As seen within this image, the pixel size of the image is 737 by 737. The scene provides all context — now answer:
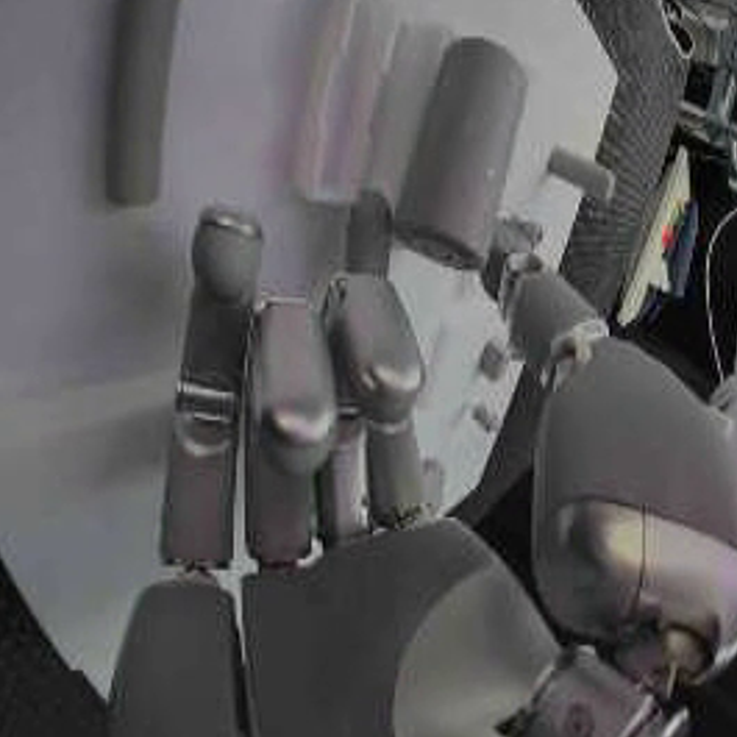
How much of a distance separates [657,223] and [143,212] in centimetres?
136.6

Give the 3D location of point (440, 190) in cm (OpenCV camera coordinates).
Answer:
(2.3, -4.6, 11.3)

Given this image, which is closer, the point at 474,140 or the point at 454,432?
the point at 474,140

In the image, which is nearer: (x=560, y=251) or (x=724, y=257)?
(x=560, y=251)

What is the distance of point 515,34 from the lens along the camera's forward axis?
0.144 m

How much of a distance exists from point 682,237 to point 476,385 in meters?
1.391

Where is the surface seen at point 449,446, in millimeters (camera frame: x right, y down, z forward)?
(69, 55, 316)

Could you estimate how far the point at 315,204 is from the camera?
0.132 metres

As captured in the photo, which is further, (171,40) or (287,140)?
(287,140)

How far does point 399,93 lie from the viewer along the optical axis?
116mm

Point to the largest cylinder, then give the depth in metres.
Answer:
(457, 151), 0.110 metres

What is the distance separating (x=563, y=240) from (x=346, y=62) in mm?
259

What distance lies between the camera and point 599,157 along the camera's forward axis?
277mm

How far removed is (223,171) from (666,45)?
50.7 centimetres

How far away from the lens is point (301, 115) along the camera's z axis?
11.1 centimetres

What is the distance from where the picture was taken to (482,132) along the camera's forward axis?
0.109 meters

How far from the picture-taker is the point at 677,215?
1.003m

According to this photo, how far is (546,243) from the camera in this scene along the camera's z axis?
26.5 centimetres
